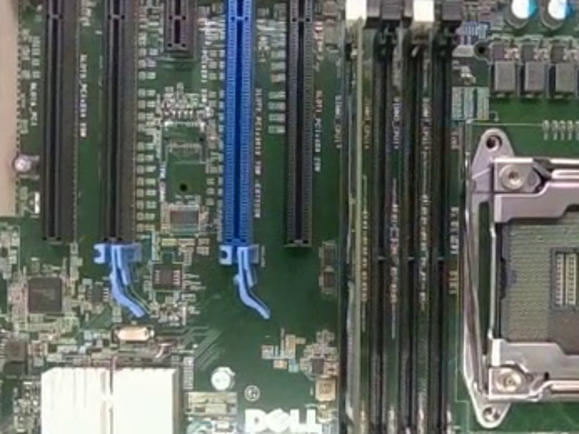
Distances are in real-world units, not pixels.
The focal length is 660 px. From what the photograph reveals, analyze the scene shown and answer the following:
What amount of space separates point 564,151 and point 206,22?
133 mm

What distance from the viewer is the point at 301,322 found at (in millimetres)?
228

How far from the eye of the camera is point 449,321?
22.6 centimetres

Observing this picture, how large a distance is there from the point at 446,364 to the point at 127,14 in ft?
0.54

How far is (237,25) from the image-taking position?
0.23 meters

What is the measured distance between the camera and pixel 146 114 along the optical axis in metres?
0.23

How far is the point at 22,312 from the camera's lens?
0.23 metres

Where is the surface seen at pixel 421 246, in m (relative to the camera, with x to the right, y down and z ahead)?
(0.046, 0.010, 0.226)

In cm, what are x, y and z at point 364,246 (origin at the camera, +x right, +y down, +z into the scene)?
(2.6, 1.0, 22.7)

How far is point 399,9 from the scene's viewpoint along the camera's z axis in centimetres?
21.2

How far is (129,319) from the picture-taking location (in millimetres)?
231

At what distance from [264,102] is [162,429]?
0.12 m

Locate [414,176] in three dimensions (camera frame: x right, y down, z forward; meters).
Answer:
(0.044, -0.014, 0.227)

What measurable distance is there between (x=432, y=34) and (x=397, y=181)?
51 millimetres

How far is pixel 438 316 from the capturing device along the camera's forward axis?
0.23m

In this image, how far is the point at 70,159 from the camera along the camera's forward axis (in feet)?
0.76

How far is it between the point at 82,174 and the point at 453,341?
0.14m

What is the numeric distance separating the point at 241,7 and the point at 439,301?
121 millimetres
